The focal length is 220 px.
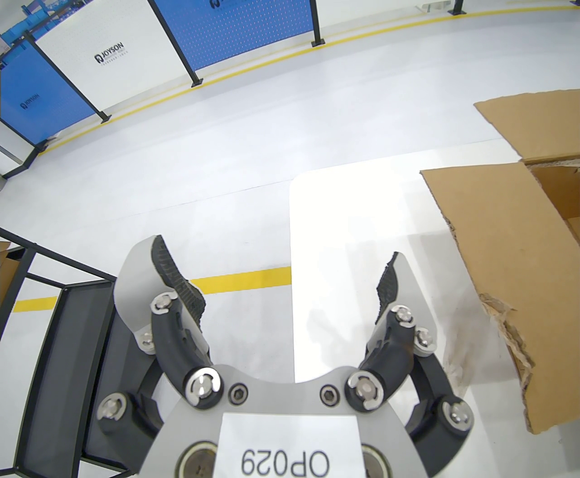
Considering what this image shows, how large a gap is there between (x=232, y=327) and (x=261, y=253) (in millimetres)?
401

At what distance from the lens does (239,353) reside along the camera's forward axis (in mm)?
978

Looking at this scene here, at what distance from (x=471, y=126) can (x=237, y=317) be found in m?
1.744

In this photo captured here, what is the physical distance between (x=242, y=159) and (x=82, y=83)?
2.321 meters

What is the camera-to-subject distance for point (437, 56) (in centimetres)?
160.8

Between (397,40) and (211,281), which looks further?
(397,40)

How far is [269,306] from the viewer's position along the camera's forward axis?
104.8 centimetres

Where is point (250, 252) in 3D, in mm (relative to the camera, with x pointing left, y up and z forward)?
(169, -43, 1202)

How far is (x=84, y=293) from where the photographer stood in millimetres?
897

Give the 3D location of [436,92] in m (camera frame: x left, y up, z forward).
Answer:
(-1.083, 1.067, 1.425)

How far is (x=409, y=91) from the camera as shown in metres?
1.491

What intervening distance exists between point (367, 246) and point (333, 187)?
0.152 metres

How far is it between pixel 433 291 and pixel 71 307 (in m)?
1.273

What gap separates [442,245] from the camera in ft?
1.157

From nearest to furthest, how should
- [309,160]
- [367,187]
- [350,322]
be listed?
[350,322] < [367,187] < [309,160]

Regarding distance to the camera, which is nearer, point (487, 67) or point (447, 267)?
point (447, 267)

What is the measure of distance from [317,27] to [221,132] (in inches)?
59.77

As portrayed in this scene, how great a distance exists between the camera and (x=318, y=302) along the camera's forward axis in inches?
13.97

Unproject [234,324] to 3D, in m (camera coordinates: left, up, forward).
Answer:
(0.227, -0.388, 1.045)

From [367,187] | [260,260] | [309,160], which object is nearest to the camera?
[367,187]

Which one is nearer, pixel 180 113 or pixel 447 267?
pixel 447 267

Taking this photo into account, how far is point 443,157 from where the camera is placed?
42.7cm

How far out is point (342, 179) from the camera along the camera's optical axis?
462 mm
